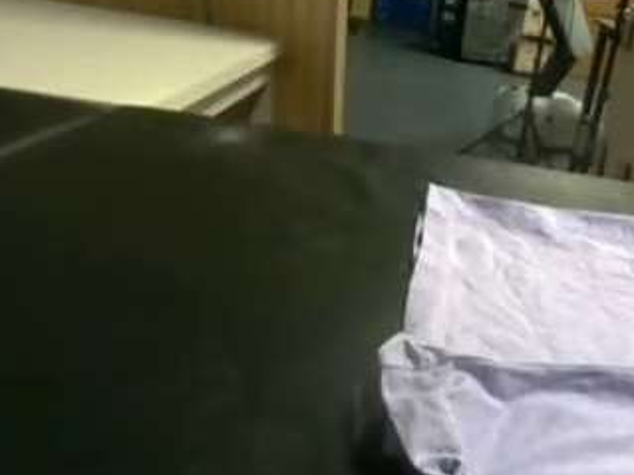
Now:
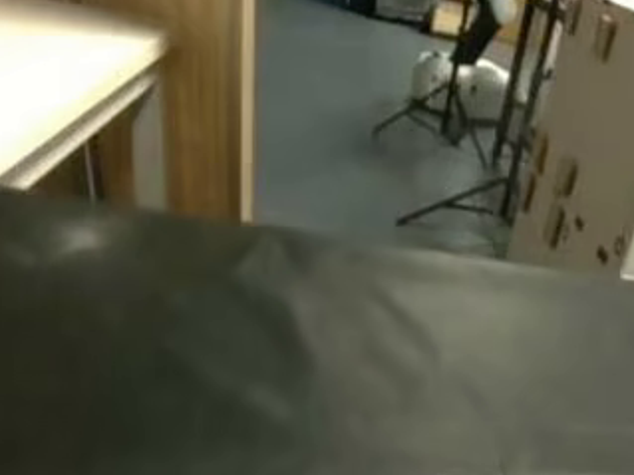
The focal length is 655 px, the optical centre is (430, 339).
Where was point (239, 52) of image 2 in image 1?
[333, 54]
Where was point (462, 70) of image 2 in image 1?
[537, 101]
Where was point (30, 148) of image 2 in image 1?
[187, 104]
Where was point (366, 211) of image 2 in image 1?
hidden
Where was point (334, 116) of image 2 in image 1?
[418, 144]
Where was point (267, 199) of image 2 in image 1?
hidden
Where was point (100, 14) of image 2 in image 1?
[228, 32]
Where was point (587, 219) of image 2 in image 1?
out of view
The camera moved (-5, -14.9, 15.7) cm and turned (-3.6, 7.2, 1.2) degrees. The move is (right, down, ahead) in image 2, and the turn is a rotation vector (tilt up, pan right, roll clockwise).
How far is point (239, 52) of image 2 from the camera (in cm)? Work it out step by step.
In image 1: (333, 54)
Lens distortion: small
Corrected for the turn = (333, 54) rotated by (3.6, -7.2, -1.2) degrees = (236, -2)
Parallax in y = -2 - 52 = -54 px
Pixels from centre = -2 - 339 = -341 px
Depth = (focal length * move down - pixels from centre * move ahead) / parallax = (655 * (-14.9) - (-341) * 15.7) / (-54) = (-9759.5 - (-5353.7)) / (-54) = -4405.8 / (-54) = 81.6 cm
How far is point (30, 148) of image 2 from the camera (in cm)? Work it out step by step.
In image 1: (187, 104)
Lens distortion: small
Corrected for the turn = (187, 104) rotated by (3.6, -7.2, -1.2) degrees = (74, 47)
Parallax in y = 47 - 148 = -101 px
Pixels from centre = 47 - 339 = -292 px
Depth = (focal length * move down - pixels from centre * move ahead) / parallax = (655 * (-14.9) - (-292) * 15.7) / (-101) = (-9759.5 - (-4584.4)) / (-101) = -5175.1 / (-101) = 51.2 cm
